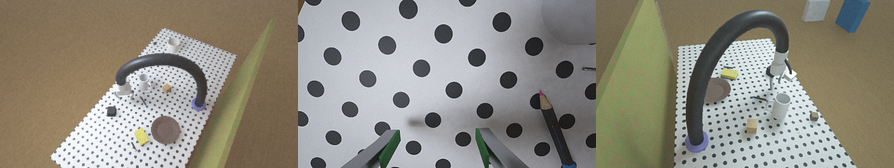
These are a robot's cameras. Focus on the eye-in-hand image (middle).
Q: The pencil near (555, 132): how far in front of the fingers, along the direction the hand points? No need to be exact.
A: 1 centimetre
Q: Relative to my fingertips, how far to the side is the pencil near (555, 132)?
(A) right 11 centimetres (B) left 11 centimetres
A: (A)
